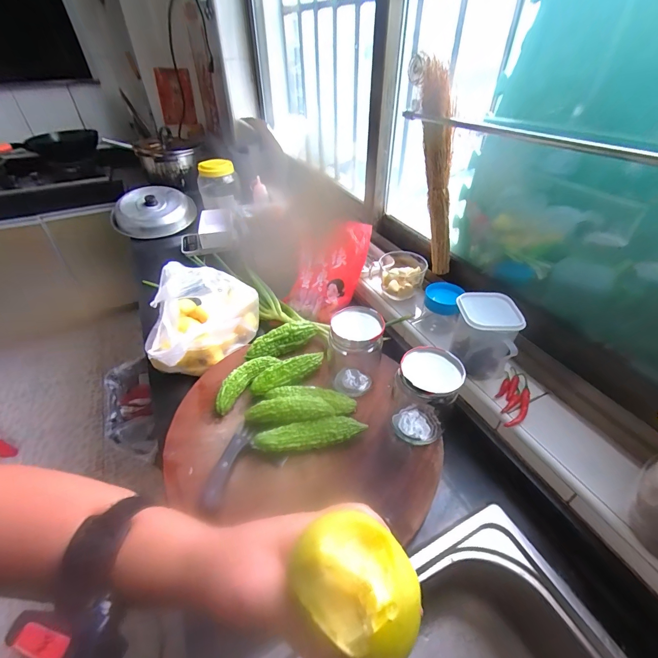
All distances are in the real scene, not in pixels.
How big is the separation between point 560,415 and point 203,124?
92.55 inches

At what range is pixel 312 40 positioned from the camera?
124.2 cm

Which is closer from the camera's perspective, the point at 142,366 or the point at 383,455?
the point at 383,455

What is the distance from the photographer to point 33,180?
1.959m

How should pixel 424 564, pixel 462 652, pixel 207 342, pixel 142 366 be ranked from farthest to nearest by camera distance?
pixel 142 366 → pixel 207 342 → pixel 462 652 → pixel 424 564

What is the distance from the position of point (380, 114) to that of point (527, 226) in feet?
2.218

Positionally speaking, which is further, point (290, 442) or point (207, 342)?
point (207, 342)

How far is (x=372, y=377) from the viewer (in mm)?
648

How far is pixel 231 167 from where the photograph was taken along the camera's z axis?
1289mm

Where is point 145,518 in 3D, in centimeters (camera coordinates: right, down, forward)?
(-13.4, 13.8, 25.1)

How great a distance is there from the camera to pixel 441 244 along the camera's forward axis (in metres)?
0.718

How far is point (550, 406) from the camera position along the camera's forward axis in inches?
22.19

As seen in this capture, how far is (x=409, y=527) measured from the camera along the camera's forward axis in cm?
45.9

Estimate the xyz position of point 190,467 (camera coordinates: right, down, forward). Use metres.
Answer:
(-0.213, 0.213, 0.528)

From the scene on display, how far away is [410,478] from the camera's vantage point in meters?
0.513

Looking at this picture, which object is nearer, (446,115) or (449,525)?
(449,525)

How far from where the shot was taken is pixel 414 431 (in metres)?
0.557

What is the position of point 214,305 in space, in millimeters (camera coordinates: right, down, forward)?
(-260, -53, 780)

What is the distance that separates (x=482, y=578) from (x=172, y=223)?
4.692 feet

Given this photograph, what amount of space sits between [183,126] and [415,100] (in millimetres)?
2003

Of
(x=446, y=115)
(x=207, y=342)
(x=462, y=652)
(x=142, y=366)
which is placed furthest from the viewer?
(x=142, y=366)

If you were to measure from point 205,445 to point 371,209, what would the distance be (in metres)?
0.746

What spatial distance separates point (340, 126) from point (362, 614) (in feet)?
4.768
